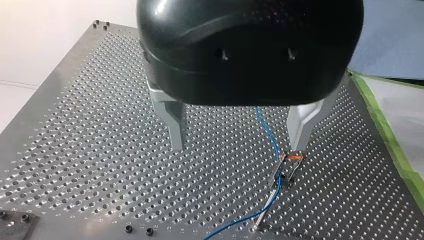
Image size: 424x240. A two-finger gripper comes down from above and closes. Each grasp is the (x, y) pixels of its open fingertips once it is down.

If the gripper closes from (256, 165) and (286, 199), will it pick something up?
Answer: No

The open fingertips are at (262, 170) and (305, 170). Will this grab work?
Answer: Yes

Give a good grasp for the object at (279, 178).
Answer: [[264, 172], [305, 173]]

